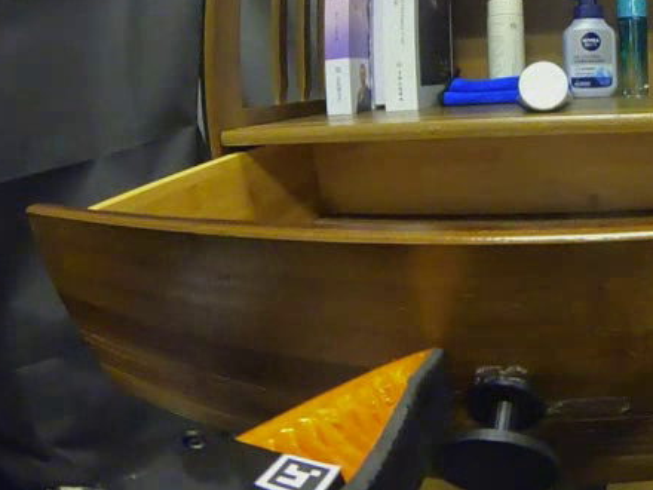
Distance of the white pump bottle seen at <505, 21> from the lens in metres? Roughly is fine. Depth: 0.48 m.
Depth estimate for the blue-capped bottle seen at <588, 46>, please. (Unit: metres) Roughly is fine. Depth: 0.43 m.
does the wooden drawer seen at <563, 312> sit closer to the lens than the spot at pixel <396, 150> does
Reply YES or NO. YES
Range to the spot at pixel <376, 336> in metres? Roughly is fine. Close to 0.16 m.
